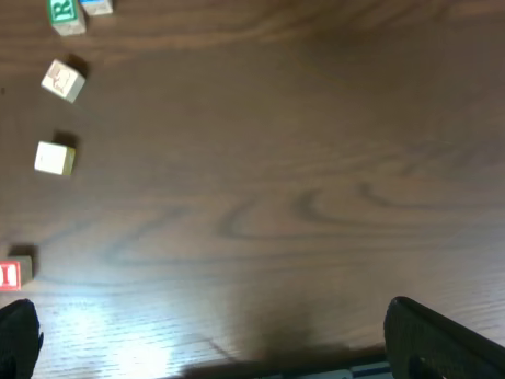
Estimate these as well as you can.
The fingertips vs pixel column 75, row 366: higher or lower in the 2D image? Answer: higher
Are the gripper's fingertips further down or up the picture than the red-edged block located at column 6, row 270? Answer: down
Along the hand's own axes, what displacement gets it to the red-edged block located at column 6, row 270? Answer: 217 mm left, then 160 mm down, then 240 mm forward
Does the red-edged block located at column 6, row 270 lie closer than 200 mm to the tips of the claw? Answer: no
